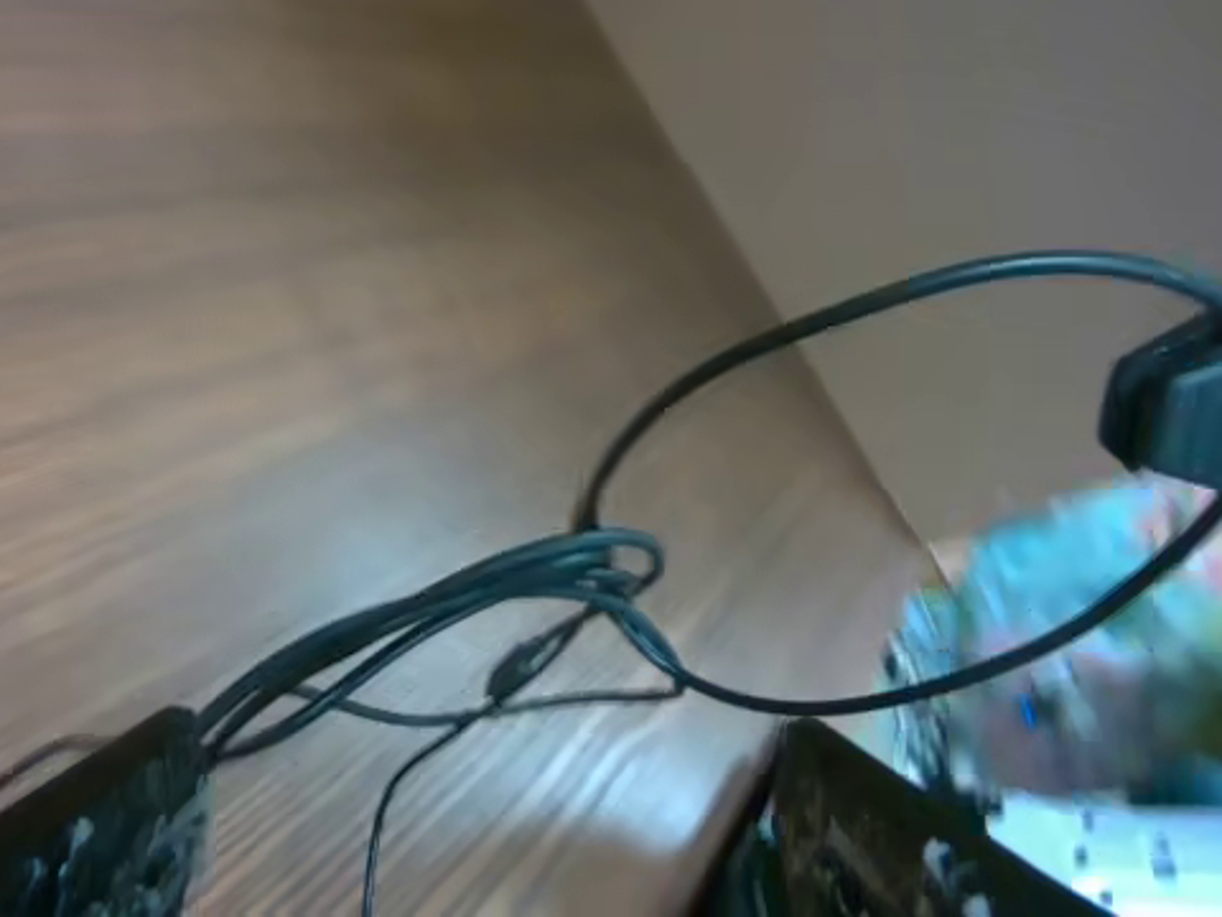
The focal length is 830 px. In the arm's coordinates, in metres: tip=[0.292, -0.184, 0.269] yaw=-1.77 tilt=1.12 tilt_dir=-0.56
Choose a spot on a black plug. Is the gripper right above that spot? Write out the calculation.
Black plug: at (1210, 393)
Where the gripper would land: (23, 885)
Offset right in the image ≈ 0.082 m
Offset up in the image ≈ 0.050 m
Image right, in the arm's axes = (cos(yaw), sin(yaw)) = (cos(-1.77), sin(-1.77)) = (-0.198, -0.980)
Image up, in the arm's axes = (-sin(yaw), cos(yaw)) = (0.980, -0.198)
Move = offset right × image right + offset up × image up = 0.082 × (-0.198, -0.980) + 0.050 × (0.980, -0.198) = (0.033, -0.090) m
New position = tip + move = (0.292, -0.184) + (0.033, -0.090) = (0.325, -0.274) m
Length of the move = √(0.033² + (-0.090)²) = 0.096 m
Lined up (within 0.02 m)? 0.096 ≥ 0.02, so no
